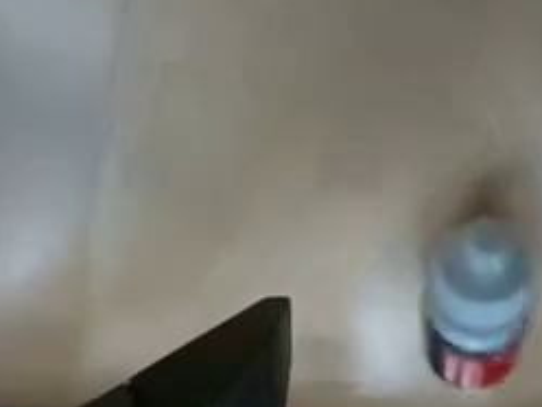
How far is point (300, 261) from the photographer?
5.23 inches

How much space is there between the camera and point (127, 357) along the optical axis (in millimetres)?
189

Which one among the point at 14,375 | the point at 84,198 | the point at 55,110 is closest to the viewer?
the point at 55,110

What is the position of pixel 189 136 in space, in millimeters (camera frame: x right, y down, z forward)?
(-11, -9, 99)

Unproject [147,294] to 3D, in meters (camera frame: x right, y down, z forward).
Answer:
(-0.025, 0.019, 0.151)

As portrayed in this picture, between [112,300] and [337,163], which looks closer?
[337,163]

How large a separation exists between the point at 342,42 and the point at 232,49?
1.3 centimetres

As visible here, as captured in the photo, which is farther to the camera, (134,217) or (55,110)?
(134,217)

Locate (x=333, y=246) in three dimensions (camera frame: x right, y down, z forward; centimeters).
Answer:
(1.1, 0.8, 12.7)

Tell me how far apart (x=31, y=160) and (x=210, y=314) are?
0.065 meters

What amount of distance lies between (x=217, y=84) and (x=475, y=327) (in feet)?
0.200

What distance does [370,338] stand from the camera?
6.73 inches

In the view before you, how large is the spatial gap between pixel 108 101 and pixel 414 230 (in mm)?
55

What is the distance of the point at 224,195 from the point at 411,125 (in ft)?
0.110

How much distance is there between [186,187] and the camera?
0.364 ft

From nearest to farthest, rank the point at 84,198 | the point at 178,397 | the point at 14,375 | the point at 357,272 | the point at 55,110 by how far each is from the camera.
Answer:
the point at 178,397
the point at 55,110
the point at 84,198
the point at 357,272
the point at 14,375

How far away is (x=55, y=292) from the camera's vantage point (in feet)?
0.496

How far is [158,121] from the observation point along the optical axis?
0.096 m

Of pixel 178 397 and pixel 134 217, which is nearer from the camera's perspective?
pixel 178 397

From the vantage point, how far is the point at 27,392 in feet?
0.725

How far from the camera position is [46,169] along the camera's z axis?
10.9cm

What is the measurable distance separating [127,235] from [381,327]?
0.219ft

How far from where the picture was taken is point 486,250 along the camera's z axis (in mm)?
115
